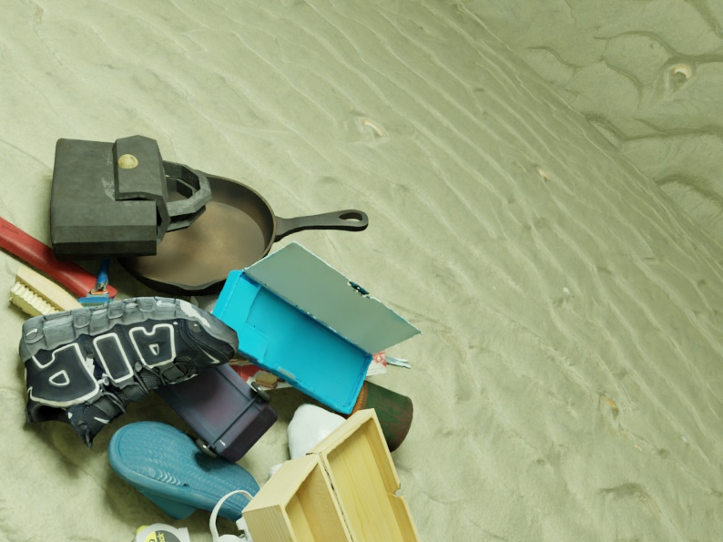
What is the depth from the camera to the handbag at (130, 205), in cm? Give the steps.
Edge pixels: (49, 198), (211, 198)
Physical size across the line of sight ≈ 20.8 cm
Apparent size = 211 - 49 = 162 px
Focal length ≈ 840 px
Depth = focal length · physical size / apparent size = 840 · 20.8 / 162 = 107.9 cm
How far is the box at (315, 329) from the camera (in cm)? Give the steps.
Edge pixels: (228, 277), (367, 375)
Physical size across the line of sight ≈ 21.4 cm
Apparent size = √((367 - 228)² + (375 - 277)²) = 170 px
Depth = focal length · physical size / apparent size = 840 · 21.4 / 170 = 105.7 cm
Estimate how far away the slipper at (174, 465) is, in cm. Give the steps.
Edge pixels: (113, 435), (242, 512)
Physical size across the line of sight ≈ 17.0 cm
Apparent size = √((242 - 113)² + (512 - 435)²) = 150 px
Depth = focal length · physical size / apparent size = 840 · 17.0 / 150 = 95.2 cm
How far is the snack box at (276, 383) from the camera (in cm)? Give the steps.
Edge pixels: (236, 373), (389, 365)
Physical size across the line of sight ≈ 21.0 cm
Apparent size = √((389 - 236)² + (373 - 365)²) = 153 px
Depth = focal length · physical size / apparent size = 840 · 21.0 / 153 = 115.3 cm
